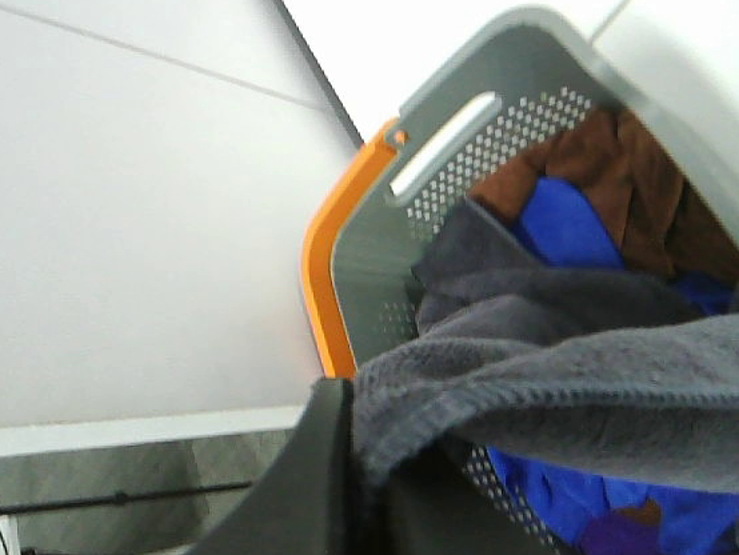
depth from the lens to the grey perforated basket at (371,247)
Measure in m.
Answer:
Close to 0.541 metres.
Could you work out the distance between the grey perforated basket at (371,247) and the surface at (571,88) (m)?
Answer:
Around 0.193 metres, point to point.
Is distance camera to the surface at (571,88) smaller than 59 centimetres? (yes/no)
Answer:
yes
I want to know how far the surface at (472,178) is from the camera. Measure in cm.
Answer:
Roughly 52.9 centimetres.
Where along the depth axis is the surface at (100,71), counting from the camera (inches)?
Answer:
Looks like 24.5 inches.
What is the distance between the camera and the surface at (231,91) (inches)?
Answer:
Depth: 28.3 inches.
